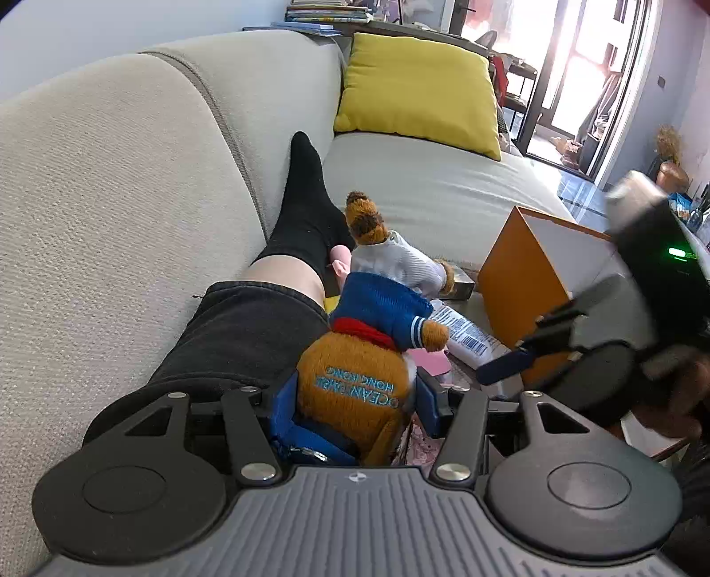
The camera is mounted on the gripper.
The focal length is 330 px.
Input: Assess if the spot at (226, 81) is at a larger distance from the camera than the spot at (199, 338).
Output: Yes.
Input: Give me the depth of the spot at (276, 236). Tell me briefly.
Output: The spot at (276, 236) sits 0.344m from the camera.
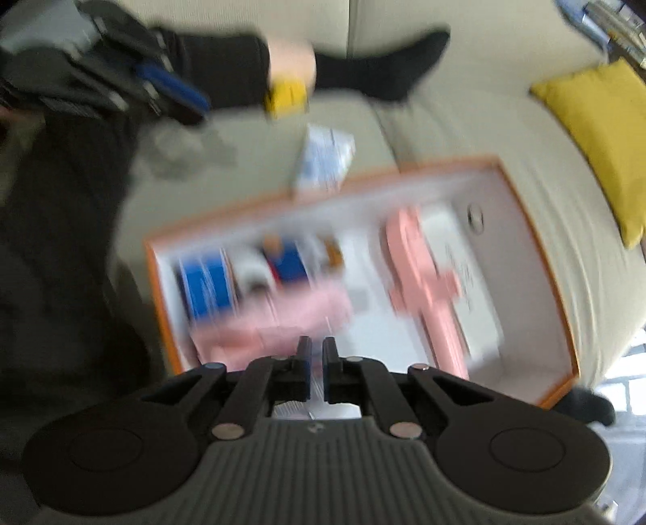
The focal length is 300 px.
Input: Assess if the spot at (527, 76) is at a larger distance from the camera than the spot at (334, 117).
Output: Yes.
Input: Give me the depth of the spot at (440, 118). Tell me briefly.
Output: The spot at (440, 118) sits 0.393m from the camera.
